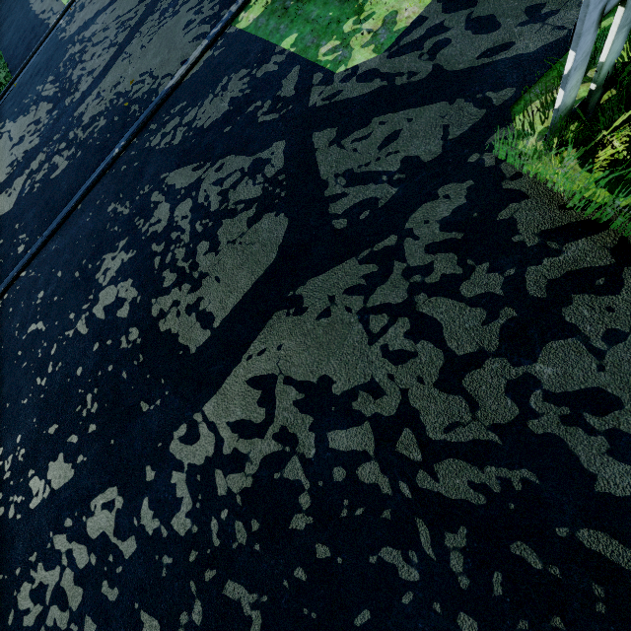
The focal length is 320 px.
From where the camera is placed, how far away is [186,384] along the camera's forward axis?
2.56 m

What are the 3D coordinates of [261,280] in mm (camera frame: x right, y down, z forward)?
(-429, -279, 2518)

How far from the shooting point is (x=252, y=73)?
344 centimetres

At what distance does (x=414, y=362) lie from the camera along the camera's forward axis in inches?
70.9

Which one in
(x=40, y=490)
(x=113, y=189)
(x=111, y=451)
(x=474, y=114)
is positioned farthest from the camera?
(x=113, y=189)

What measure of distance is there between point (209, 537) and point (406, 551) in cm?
128

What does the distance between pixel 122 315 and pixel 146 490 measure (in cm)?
168

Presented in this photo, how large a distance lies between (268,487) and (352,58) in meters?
3.51

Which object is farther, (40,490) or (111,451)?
(40,490)

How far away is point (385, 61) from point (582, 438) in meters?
2.95

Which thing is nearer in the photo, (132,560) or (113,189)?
(132,560)

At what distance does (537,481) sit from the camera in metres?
1.40

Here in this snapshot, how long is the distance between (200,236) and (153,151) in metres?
1.91

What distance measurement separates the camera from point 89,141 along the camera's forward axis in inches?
198

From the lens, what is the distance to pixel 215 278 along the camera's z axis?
275 centimetres

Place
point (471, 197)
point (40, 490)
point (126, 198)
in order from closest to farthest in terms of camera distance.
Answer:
1. point (471, 197)
2. point (40, 490)
3. point (126, 198)

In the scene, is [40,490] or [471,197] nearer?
[471,197]

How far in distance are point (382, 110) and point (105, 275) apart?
10.8 feet

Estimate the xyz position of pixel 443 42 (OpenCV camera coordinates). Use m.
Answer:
(0.97, -2.06, 2.39)

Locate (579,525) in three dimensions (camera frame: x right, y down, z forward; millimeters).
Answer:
(1086, 863, 1299)

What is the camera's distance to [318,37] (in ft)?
10.2

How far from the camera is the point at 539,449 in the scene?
4.69 ft

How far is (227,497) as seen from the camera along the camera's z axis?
6.84ft
